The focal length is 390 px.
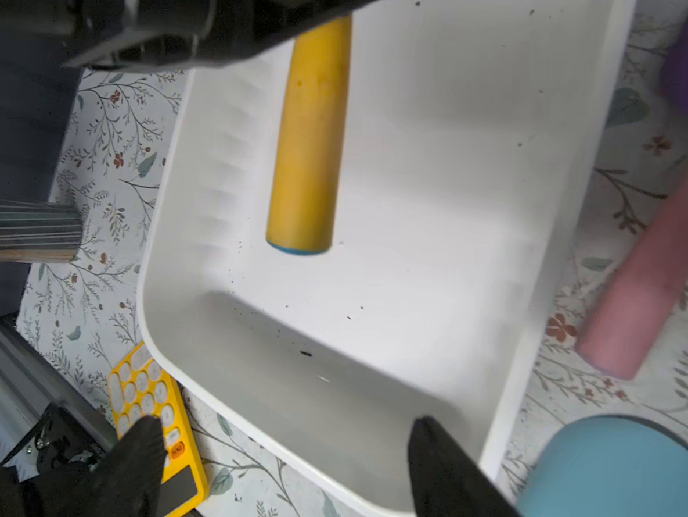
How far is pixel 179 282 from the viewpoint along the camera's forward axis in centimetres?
29.7

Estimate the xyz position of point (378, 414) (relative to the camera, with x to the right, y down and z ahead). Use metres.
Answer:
(0.019, 0.090, 0.261)

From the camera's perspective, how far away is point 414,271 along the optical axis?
267 millimetres

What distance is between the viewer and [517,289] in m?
0.24

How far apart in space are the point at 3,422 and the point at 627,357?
2.081 ft

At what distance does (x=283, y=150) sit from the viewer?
133 millimetres

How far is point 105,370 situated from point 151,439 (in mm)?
371

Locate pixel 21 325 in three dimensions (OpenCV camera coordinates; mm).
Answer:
(-413, 81, 457)

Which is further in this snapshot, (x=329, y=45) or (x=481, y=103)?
(x=481, y=103)

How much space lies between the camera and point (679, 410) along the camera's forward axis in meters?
0.22

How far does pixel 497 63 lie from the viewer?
25.1 centimetres

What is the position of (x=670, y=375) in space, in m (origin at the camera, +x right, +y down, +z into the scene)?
(0.157, 0.051, 0.224)

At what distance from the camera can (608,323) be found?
21.3 cm

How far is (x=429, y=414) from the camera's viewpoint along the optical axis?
25.9 centimetres

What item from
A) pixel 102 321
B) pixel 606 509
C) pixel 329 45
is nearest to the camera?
pixel 329 45

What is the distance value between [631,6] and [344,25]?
0.13 metres

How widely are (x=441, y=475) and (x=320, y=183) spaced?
8.4 cm

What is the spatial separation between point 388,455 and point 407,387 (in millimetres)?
44

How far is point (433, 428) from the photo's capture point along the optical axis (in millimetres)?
93

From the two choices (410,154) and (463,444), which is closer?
(463,444)

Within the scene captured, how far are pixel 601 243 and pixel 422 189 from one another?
0.10m

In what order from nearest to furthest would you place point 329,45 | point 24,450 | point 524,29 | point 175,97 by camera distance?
point 329,45 → point 524,29 → point 175,97 → point 24,450
